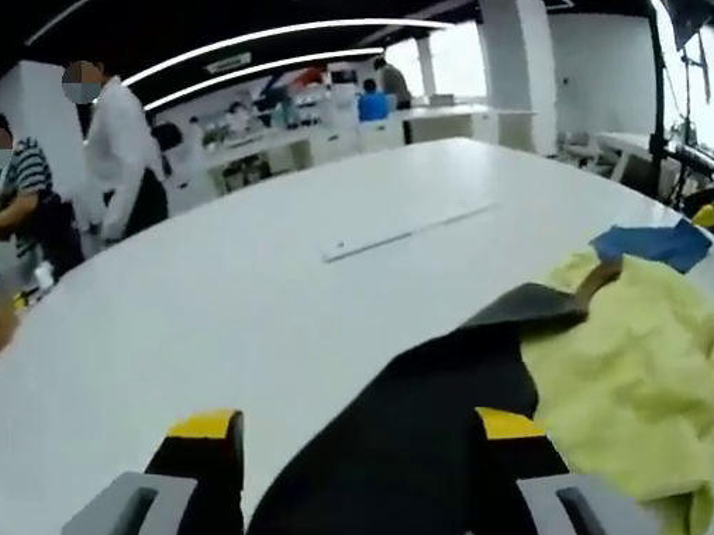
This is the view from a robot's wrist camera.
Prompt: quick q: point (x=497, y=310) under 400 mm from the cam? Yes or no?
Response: yes

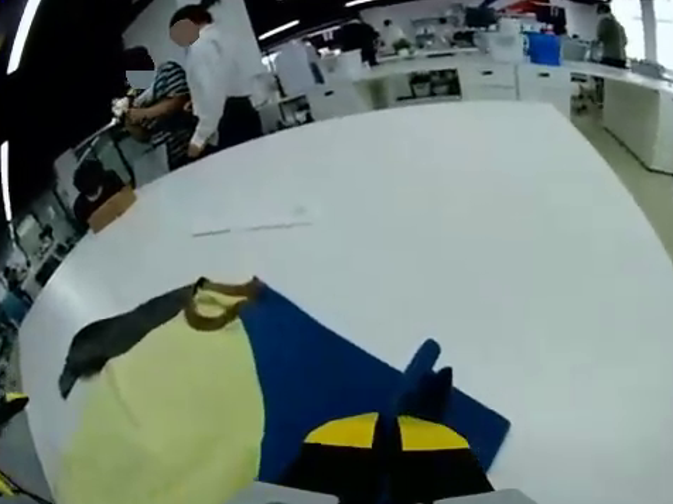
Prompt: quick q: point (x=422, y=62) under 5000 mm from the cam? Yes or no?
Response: yes

